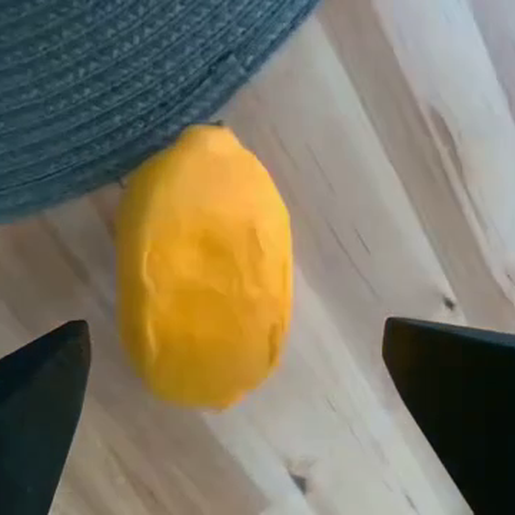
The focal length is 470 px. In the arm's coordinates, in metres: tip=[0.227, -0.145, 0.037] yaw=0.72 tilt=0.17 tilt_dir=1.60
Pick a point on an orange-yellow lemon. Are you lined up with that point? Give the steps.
Orange-yellow lemon: at (205, 241)
Spot straight below the gripper: (239, 334)
Offset right in the picture ≈ -0.008 m
Offset up in the picture ≈ 0.023 m
Picture right, in the arm's axes = (cos(yaw), sin(yaw)) = (cos(0.72), sin(0.72)) = (0.752, 0.659)
Picture up, in the arm's axes = (-sin(yaw), cos(yaw)) = (-0.659, 0.752)
Move = offset right × picture right + offset up × picture up = -0.008 × (0.752, 0.659) + 0.023 × (-0.659, 0.752) = (-0.021, 0.012) m
New position = tip + move = (0.227, -0.145) + (-0.021, 0.012) = (0.206, -0.133) m
Distance to move = √((-0.021)² + 0.012²) = 0.024 m
Lined up (within 0.02 m)? 0.024 ≥ 0.02, so no
